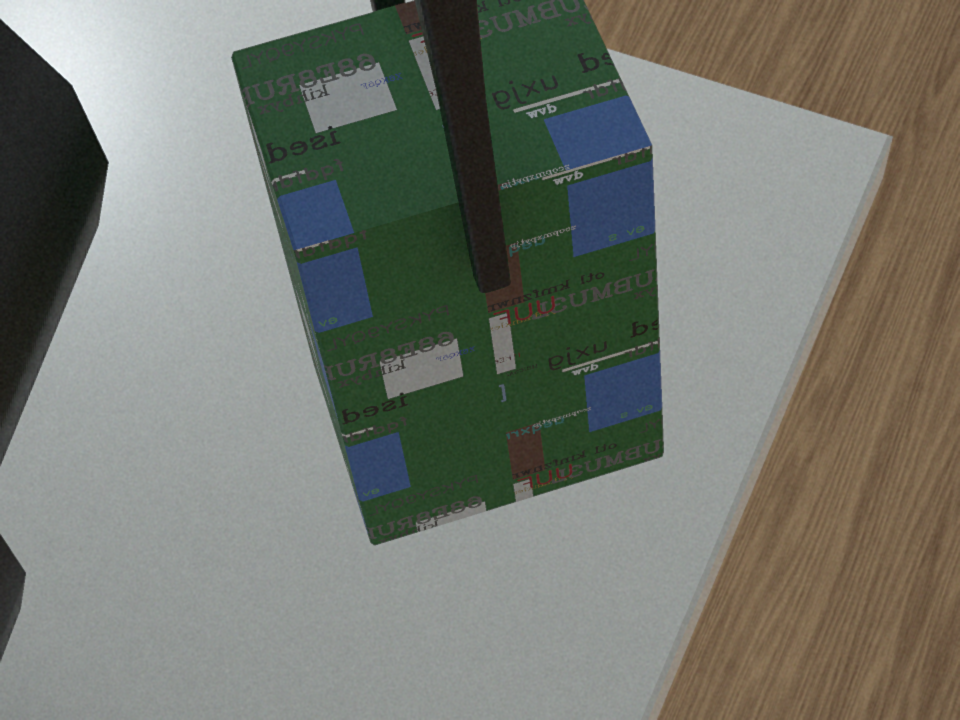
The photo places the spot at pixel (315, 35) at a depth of 48.0 cm.
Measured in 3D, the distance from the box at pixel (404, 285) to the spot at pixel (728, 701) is 130.3 cm.
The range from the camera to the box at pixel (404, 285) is 46.4 cm.
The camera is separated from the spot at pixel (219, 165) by 87.7 cm.
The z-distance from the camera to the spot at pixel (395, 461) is 51.7 cm.
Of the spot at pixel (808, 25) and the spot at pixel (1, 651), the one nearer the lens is the spot at pixel (1, 651).
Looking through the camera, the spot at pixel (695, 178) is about 87.6 cm away.
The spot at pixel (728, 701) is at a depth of 171.6 cm.
